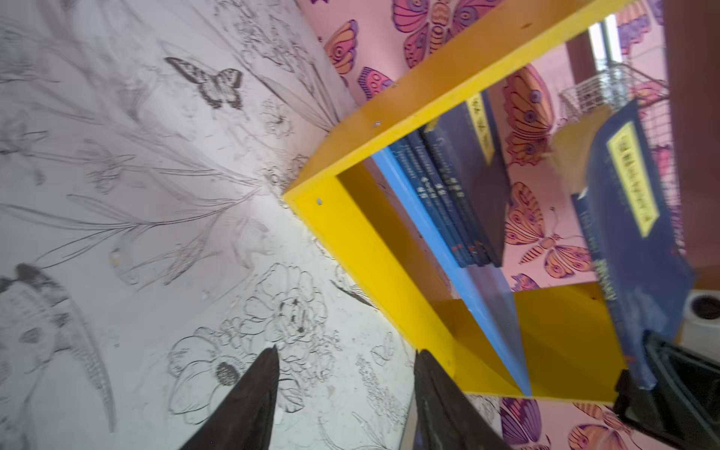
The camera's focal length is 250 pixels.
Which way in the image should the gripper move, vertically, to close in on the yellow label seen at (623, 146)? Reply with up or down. up
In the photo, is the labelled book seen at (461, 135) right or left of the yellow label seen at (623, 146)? left
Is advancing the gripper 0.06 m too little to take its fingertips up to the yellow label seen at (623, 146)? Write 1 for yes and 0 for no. 1
